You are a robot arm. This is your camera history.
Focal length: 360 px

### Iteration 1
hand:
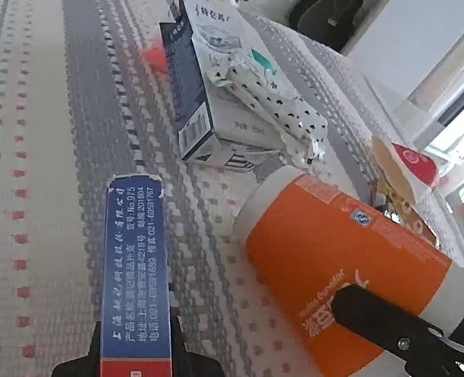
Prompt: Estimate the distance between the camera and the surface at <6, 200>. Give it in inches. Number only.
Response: 5.3


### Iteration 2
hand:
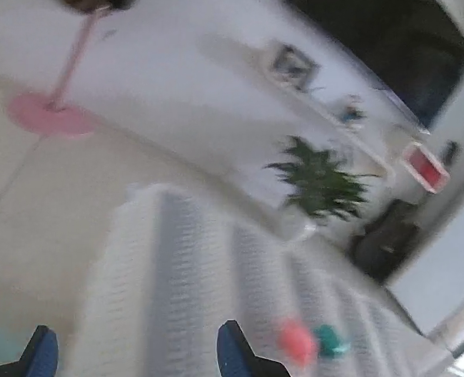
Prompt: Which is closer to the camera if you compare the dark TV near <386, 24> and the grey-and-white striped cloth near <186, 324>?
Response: grey-and-white striped cloth

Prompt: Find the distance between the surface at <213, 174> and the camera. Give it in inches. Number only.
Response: 72.4

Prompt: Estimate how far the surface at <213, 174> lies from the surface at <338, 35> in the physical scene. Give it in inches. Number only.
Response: 36.8

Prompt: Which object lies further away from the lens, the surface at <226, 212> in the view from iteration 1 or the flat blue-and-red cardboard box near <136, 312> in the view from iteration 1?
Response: surface at <226, 212> in the view from iteration 1

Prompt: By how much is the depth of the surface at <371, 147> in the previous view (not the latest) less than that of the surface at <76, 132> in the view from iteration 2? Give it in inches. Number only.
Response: 37.6

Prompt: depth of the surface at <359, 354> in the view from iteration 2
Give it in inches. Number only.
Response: 21.1

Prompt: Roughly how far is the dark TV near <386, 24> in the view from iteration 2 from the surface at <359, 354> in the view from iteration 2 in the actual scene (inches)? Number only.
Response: 60.3

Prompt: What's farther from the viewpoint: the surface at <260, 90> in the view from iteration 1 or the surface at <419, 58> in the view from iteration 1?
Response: surface at <419, 58> in the view from iteration 1

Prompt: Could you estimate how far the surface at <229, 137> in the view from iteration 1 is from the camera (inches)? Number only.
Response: 7.9

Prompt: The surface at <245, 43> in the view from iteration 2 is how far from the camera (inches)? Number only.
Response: 61.1

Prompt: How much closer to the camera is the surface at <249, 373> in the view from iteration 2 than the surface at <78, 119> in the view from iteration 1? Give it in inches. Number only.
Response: 4.0

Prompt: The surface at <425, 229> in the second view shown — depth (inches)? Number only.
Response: 83.3

